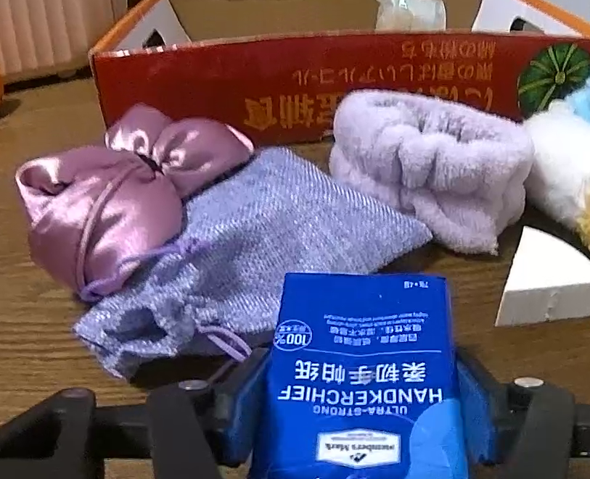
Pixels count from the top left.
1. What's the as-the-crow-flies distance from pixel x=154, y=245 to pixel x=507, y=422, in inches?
5.7 inches
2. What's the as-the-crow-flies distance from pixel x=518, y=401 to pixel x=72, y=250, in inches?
6.4 inches
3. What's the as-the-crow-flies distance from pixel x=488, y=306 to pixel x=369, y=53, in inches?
6.5 inches
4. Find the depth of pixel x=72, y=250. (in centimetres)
19.3 centimetres
